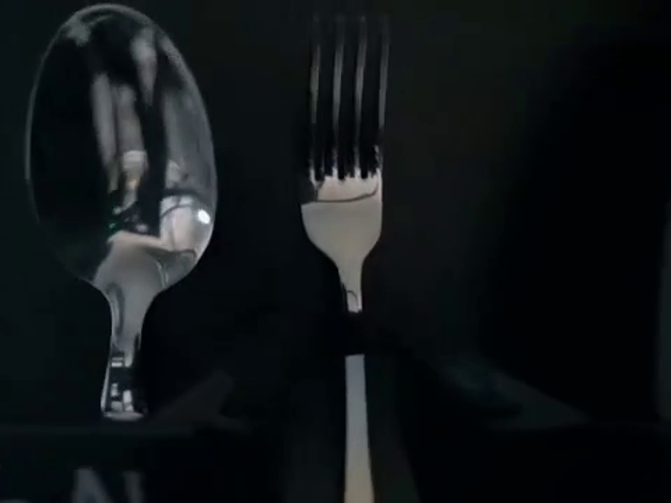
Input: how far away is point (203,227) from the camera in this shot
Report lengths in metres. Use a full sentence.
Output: From the lens, point (203,227) is about 0.096 m away.
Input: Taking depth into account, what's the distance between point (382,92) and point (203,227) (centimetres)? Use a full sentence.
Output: Measured in 3D, the distance from point (382,92) to point (203,227) is 5.1 cm.
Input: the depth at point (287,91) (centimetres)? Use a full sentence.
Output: Point (287,91) has a depth from the camera of 10.5 cm.
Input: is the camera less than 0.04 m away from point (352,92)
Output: No.
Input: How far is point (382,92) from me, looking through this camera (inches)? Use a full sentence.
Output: Point (382,92) lies at roughly 4.1 in from the camera.
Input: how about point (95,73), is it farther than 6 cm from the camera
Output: Yes.
